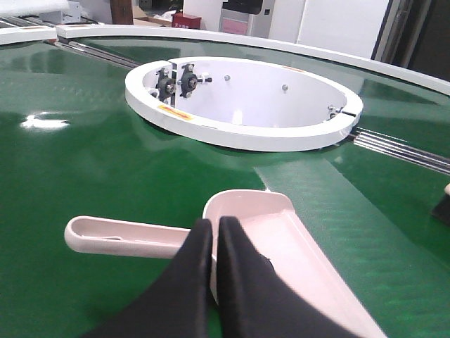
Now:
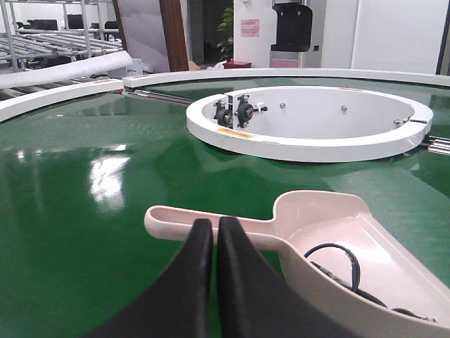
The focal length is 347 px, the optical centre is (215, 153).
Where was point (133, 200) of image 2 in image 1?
[59, 185]
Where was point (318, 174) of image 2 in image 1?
[252, 164]
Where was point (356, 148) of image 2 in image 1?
[290, 139]
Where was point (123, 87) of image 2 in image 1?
[56, 37]
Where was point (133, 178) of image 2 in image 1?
[61, 157]
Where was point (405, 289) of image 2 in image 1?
[314, 290]
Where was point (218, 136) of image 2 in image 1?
[157, 114]
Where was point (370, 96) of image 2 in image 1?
[310, 79]
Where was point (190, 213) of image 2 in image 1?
[116, 224]
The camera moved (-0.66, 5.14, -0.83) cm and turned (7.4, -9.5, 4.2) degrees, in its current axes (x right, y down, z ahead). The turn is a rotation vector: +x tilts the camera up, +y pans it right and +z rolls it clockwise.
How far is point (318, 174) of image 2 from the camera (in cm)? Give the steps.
In image 1: (252, 164)
Lens distortion: small
With the camera's turn undone = (252, 164) rotated by (-7.4, 9.5, -4.2) degrees = (315, 205)
Disparity in y = 205 - 174 = 31 px
Pixels from centre = 205 - 153 = 52 px
Depth = (focal length * move down - pixels from centre * move ahead) / disparity = (347 * 5.14 - 52 * (-0.83)) / 31 = (1783.58 - (-43.16)) / 31 = 1826.74 / 31 = 58.9 cm
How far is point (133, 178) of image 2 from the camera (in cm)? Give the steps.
In image 1: (61, 157)
Lens distortion: small
With the camera's turn undone = (61, 157) rotated by (-7.4, 9.5, -4.2) degrees = (127, 209)
Disparity in y = 209 - 178 = 31 px
Pixels from centre = 209 - 153 = 56 px
Depth = (focal length * move down - pixels from centre * move ahead) / disparity = (347 * 5.14 - 56 * (-0.83)) / 31 = (1783.58 - (-46.48)) / 31 = 1830.06 / 31 = 59.0 cm
